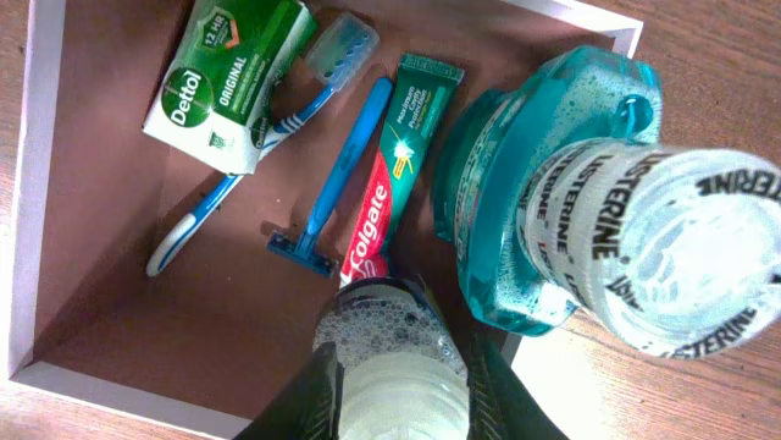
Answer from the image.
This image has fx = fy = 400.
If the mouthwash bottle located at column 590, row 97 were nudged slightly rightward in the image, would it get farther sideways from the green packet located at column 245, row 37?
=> yes
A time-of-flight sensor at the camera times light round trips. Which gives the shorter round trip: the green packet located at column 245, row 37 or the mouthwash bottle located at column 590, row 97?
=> the mouthwash bottle
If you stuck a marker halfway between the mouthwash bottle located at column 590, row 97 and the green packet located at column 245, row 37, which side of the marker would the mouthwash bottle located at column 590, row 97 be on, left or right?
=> right
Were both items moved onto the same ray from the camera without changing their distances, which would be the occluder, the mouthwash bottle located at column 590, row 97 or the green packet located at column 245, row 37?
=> the mouthwash bottle
